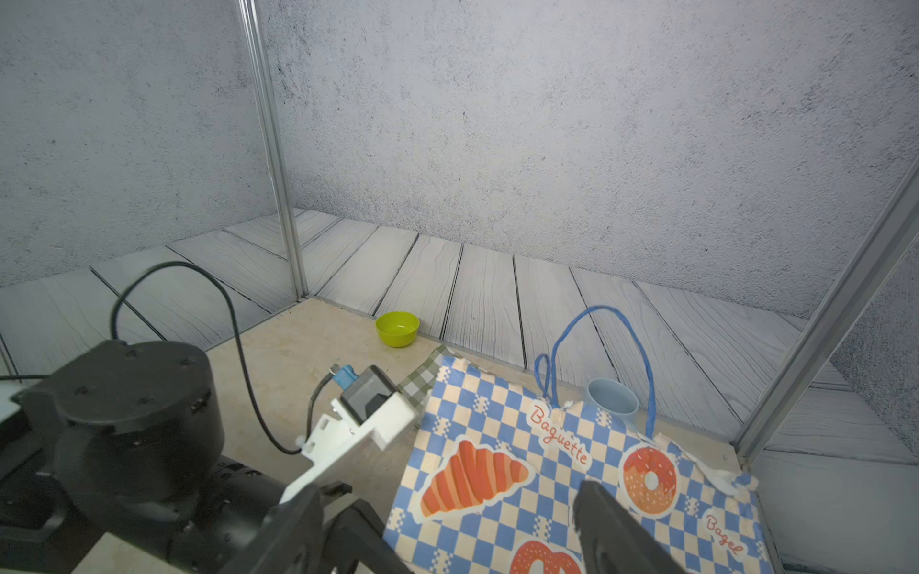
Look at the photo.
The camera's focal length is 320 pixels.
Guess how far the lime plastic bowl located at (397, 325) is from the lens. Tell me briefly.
Around 81.5 cm.
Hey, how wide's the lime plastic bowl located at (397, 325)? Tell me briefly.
10.1 cm
